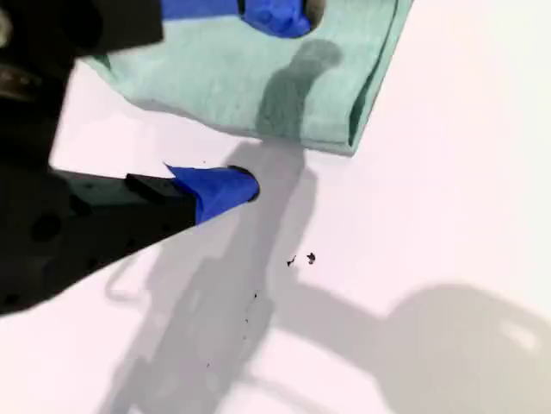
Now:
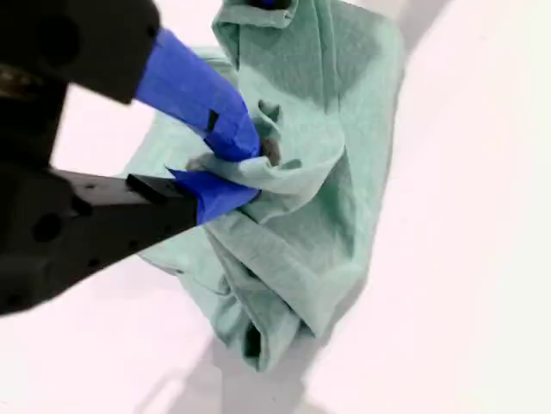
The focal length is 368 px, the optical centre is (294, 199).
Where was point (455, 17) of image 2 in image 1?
out of view
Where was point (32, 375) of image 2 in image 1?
out of view
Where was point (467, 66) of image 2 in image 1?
out of view
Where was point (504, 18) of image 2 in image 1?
out of view
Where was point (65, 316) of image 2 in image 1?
out of view
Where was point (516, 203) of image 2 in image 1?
out of view
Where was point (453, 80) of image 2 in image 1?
out of view
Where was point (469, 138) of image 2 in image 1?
out of view
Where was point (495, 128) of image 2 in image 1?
out of view
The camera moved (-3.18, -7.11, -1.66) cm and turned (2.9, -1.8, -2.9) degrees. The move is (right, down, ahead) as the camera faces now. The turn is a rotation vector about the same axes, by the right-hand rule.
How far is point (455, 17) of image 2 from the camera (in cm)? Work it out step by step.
Match in image 1: out of view, so can't triangulate
Depth by eye ~ 18.0 cm
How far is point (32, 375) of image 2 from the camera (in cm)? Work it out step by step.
Match in image 1: out of view, so can't triangulate
Depth by eye ~ 26.2 cm
